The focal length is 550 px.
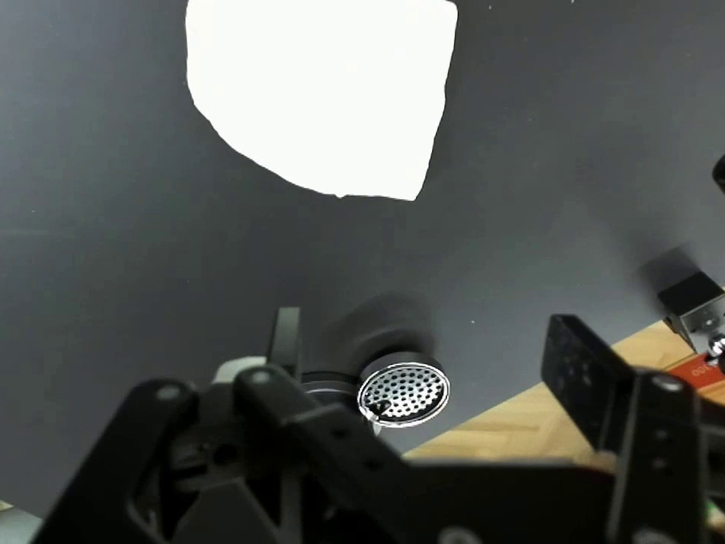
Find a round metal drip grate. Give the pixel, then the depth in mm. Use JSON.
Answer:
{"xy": [405, 394], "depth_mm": 546}

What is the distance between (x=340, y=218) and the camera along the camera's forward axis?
1.494 feet

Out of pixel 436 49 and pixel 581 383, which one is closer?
pixel 581 383

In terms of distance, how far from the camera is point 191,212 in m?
0.431

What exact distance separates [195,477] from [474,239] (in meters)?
0.405

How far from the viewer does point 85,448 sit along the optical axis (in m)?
0.575

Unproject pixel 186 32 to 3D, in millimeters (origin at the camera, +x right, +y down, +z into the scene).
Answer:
(-115, -156, 356)

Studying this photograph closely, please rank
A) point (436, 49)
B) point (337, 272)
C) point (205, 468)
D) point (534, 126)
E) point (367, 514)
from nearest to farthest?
point (367, 514)
point (205, 468)
point (436, 49)
point (534, 126)
point (337, 272)

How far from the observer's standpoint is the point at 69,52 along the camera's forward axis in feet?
1.150

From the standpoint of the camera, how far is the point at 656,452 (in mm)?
94

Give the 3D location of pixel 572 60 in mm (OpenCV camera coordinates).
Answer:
(150, -152, 411)

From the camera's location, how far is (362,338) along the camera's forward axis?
0.537m

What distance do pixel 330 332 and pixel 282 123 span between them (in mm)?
209

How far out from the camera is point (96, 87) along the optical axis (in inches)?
14.39

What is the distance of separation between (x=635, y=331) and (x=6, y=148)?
0.590 metres

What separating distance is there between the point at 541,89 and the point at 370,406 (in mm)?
321

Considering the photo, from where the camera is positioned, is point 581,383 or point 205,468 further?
point 581,383

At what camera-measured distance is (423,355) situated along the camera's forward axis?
534 millimetres
